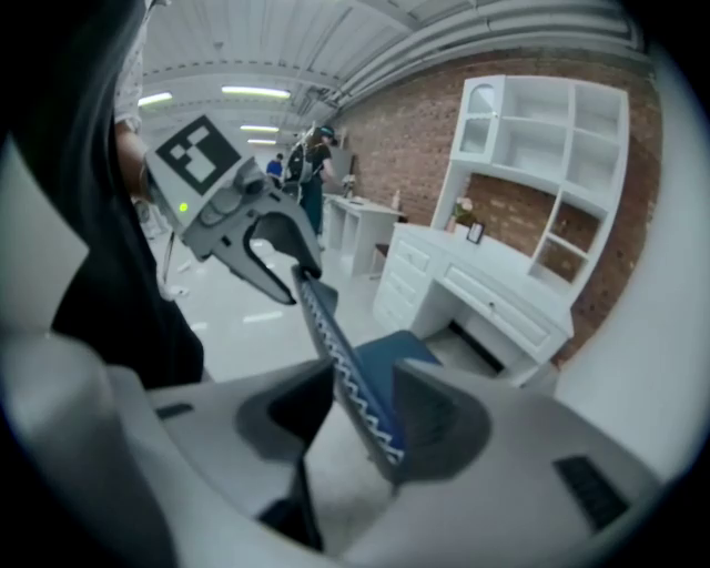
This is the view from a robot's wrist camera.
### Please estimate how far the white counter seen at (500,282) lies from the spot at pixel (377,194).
The white counter seen at (500,282) and the spot at pixel (377,194) are 79.7 inches apart.

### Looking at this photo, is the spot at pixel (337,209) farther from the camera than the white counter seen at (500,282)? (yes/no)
yes

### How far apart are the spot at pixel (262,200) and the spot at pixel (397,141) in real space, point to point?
The distance of the spot at pixel (262,200) from the spot at pixel (397,141) is about 88.6 inches.

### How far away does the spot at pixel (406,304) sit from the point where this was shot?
The depth of the spot at pixel (406,304) is 39.5 inches.

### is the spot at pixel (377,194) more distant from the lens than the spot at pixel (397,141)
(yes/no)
yes

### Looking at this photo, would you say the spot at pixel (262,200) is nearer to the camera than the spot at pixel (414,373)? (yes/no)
no

